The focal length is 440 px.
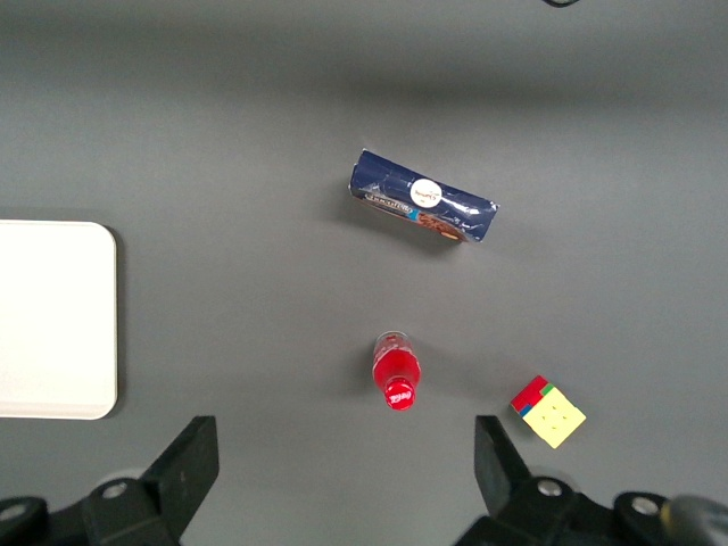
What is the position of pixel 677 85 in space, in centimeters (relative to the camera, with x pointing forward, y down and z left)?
(56.7, -24.5, -40.2)

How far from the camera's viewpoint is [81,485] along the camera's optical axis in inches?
23.77

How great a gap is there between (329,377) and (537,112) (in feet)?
1.464

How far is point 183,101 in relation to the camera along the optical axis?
1.887ft

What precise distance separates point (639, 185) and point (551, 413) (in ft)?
1.050

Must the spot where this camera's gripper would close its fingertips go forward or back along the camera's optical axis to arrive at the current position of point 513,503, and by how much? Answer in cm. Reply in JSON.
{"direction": "back", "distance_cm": 6.4}

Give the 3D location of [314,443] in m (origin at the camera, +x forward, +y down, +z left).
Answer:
(0.598, 0.232, 0.075)

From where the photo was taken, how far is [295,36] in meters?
0.569

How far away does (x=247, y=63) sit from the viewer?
1.876ft

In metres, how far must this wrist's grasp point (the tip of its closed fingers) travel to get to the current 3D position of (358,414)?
0.461

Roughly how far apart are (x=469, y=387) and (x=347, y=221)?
10.89 inches

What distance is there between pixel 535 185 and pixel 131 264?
21.62 inches

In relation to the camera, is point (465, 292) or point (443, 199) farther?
point (465, 292)

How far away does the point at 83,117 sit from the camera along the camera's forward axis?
578mm

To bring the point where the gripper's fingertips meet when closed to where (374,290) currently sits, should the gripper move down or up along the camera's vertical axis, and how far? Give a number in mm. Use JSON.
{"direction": "up", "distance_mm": 30}

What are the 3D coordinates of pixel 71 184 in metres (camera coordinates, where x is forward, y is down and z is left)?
(0.583, -0.119, 0.401)

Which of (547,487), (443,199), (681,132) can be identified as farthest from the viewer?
(681,132)

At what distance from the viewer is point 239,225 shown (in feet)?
1.914

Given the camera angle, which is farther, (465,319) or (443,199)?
(465,319)

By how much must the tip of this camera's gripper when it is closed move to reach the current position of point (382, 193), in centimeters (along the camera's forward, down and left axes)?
(30.8, -13.7, -2.4)

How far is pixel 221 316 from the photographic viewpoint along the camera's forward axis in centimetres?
59.0

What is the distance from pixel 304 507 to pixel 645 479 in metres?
0.470

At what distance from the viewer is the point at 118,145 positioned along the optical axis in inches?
22.80

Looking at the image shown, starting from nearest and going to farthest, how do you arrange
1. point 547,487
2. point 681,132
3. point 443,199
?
point 547,487, point 443,199, point 681,132

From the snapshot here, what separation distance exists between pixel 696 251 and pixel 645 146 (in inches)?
6.18

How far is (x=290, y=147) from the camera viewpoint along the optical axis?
577 millimetres

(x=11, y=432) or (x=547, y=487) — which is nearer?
(x=547, y=487)
